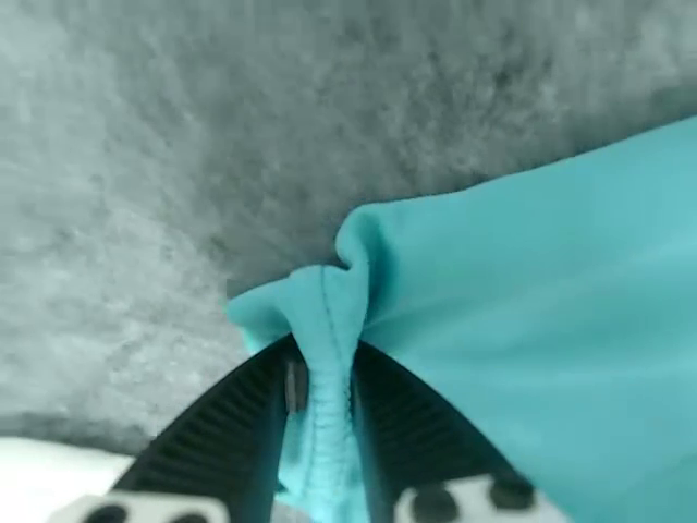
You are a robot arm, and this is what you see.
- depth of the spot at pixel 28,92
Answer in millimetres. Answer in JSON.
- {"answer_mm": 98}
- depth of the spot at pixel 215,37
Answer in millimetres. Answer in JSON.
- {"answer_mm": 95}
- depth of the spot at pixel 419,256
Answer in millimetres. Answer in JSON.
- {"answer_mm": 110}
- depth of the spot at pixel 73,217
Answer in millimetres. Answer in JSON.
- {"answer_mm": 109}
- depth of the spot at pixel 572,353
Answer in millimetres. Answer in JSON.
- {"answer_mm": 121}
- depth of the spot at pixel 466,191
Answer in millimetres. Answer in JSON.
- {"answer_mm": 108}
